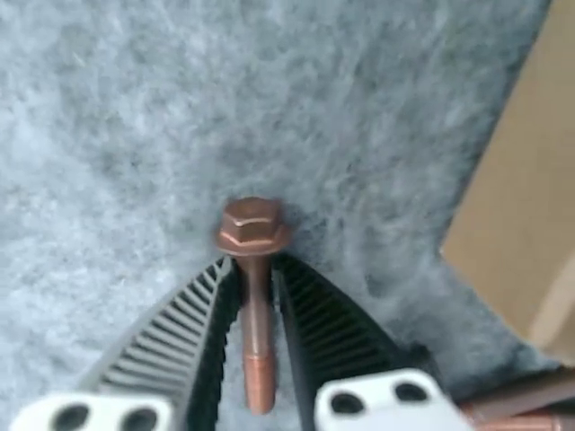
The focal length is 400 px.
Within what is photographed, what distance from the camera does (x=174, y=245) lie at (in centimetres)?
11.3

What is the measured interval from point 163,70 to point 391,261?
78 millimetres

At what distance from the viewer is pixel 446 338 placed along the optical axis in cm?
12.5

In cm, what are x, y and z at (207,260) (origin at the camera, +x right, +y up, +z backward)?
(-2.2, -1.2, -11.4)

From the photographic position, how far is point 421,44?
0.314 feet

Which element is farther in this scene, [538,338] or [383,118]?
[383,118]

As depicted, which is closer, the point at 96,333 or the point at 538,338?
the point at 538,338

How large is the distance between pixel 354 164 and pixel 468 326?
6.3cm

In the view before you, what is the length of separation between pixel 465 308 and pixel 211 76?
9.7cm

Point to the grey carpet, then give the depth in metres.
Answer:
[136,108], 0.100 metres

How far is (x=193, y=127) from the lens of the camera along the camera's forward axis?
0.333 ft

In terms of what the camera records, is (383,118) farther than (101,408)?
Yes

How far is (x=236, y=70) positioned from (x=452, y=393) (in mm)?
119

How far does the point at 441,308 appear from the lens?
121 millimetres

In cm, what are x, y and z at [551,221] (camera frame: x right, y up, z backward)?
(4.9, -0.1, -7.5)

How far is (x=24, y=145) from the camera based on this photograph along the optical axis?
0.337ft

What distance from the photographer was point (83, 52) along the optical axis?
0.095 metres

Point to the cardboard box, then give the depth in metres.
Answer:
(530, 225), 0.080 metres

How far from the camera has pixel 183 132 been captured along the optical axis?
0.102 m
